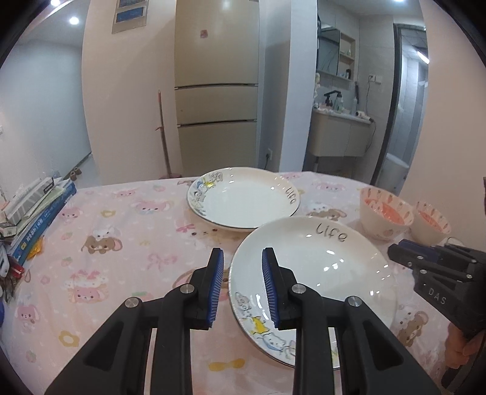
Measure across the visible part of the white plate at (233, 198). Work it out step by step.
Physical size ≈ 19.8 cm
Opposite edges: (187, 199), (299, 199)
Size in pixels = 299 − 187 = 112 px
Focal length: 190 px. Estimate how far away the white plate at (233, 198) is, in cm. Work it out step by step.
Depth = focal length × physical size / size in pixels = 190 × 19.8 / 112 = 33.6 cm
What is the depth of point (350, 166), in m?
2.09
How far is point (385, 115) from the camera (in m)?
1.38
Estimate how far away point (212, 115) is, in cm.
105.4
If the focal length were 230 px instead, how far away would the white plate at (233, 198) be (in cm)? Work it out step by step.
Depth = focal length × physical size / size in pixels = 230 × 19.8 / 112 = 40.7 cm
